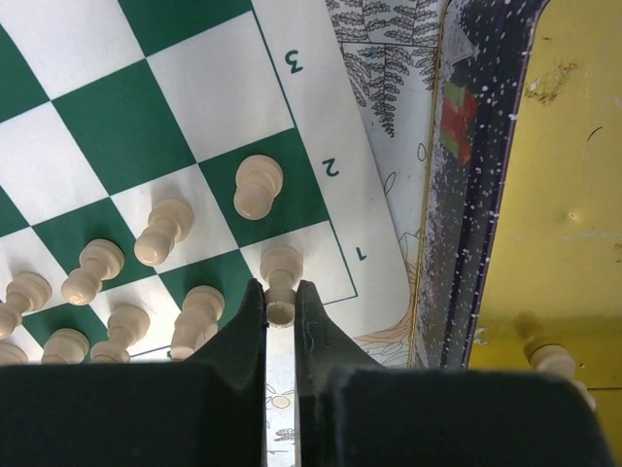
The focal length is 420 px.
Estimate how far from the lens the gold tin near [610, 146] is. roughly 0.143 metres
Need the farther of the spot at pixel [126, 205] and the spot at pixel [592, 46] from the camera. the spot at pixel [126, 205]
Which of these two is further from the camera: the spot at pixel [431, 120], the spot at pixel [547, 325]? the spot at pixel [547, 325]
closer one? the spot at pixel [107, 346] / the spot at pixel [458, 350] the spot at pixel [458, 350]
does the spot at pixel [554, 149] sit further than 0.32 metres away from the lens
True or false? false
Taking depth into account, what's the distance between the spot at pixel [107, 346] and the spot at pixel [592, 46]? roughly 0.192 metres
